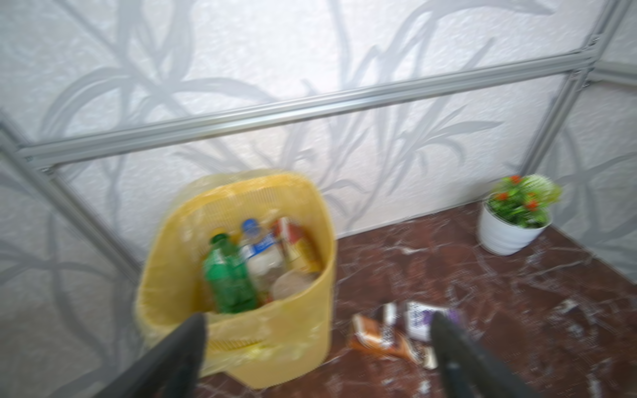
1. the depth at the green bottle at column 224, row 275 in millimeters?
339 mm.
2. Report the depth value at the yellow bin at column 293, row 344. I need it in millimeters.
248 mm.
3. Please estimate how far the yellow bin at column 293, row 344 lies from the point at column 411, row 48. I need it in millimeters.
535 mm.
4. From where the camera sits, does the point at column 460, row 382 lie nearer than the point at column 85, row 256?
Yep.
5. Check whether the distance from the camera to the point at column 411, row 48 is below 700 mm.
Yep.
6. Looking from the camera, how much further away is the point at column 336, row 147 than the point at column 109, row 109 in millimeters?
154 mm.
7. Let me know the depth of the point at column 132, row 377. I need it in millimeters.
62 mm.
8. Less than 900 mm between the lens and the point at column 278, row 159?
Yep.
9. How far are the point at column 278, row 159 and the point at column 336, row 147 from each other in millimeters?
143 mm.
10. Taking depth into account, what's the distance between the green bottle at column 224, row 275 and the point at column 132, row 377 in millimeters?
298 mm.
